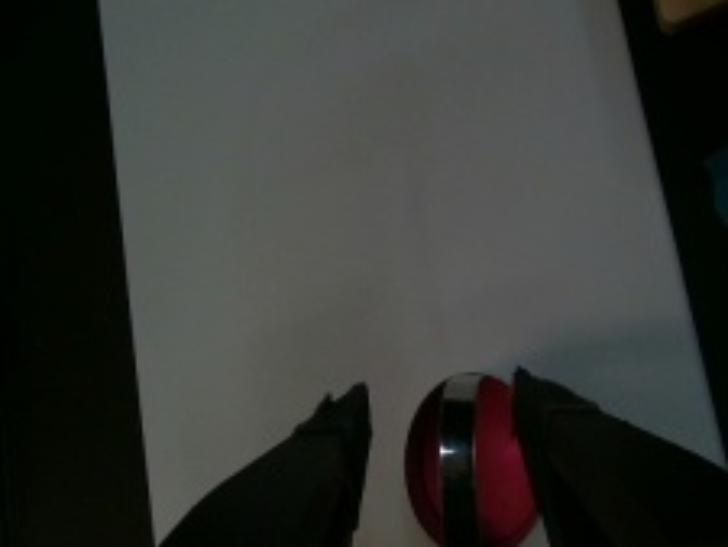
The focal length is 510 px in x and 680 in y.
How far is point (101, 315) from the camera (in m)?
0.283
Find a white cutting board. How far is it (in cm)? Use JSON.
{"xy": [402, 163], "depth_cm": 24.9}
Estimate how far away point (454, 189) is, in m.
0.243
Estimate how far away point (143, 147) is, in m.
0.284
